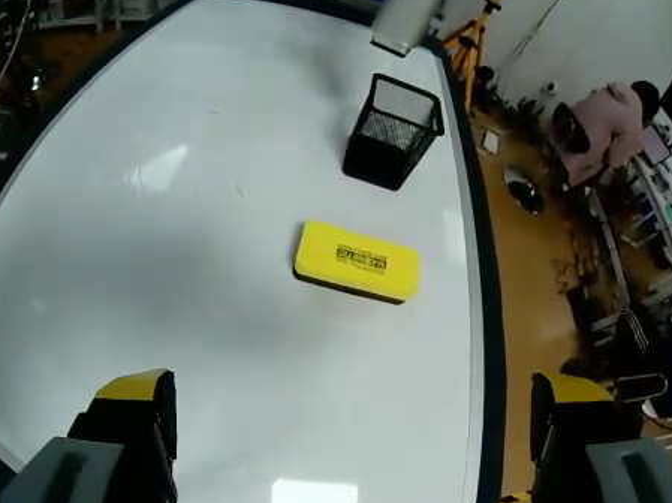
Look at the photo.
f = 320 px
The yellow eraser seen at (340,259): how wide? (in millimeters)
52 millimeters.
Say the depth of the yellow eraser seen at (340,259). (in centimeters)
26.7 centimeters.
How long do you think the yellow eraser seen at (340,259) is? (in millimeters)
109 millimeters.
